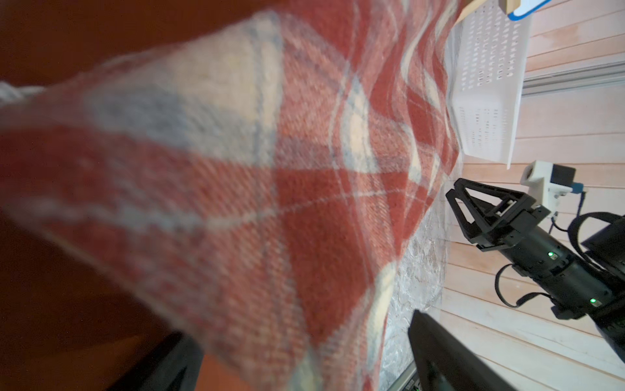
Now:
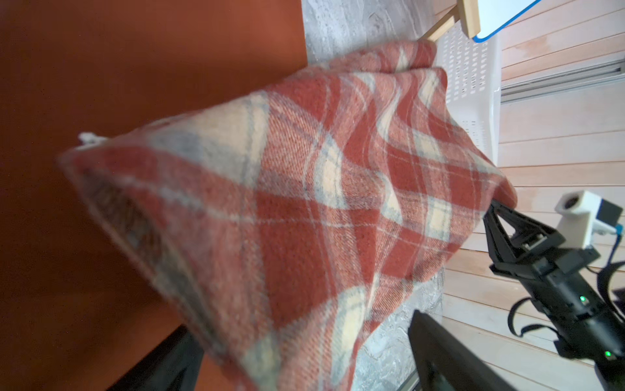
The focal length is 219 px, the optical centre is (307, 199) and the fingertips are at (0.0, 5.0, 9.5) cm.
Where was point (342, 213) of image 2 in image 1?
[373, 178]
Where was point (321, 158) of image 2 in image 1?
[347, 112]
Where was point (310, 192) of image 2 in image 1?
[338, 158]
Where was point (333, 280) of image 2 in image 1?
[369, 264]
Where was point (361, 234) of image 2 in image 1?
[394, 201]
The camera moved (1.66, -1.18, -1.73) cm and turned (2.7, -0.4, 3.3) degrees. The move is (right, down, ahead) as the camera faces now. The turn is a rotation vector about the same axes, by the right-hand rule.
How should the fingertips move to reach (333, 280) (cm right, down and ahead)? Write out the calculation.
Match in image 1: (369, 264)
Lens distortion: small
Without the rotation = (369, 264) rotated by (-2.7, 0.4, -3.3) degrees = (376, 272)
Disparity in x = 376 - 333 = 43 px
Pixels from centre = 376 - 307 = 69 px
Depth = (focal length * move right - pixels from centre * move ahead) / disparity = (219 * 1.66 - 69 * (-1.73)) / 43 = (363.54 - (-119.37)) / 43 = 482.91 / 43 = 11.2 cm
Right of the camera ~ 1.3 cm
Down from the camera ~ 3.9 cm
From the fingertips = (right, down, depth) - fingertips = (1.3, 3.9, 11.2) - (0.0, 5.0, 9.5) = (1.3, -1.1, 1.7) cm
Between the fingers? no
